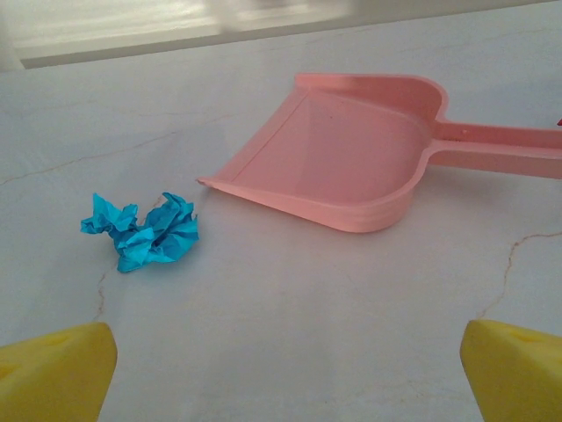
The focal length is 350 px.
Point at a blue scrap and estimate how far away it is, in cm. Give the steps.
Location: (145, 229)
Edge pixels: (84, 233), (198, 230)
Apparent size = √((198 − 84)² + (233 − 230)²) = 114 px
Physical size ≈ 5.9 cm
Depth = focal length × physical size ÷ apparent size = 350 × 5.9 ÷ 114 = 18.1 cm
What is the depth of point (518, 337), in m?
0.080
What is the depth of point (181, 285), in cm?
18.1
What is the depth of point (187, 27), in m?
0.391
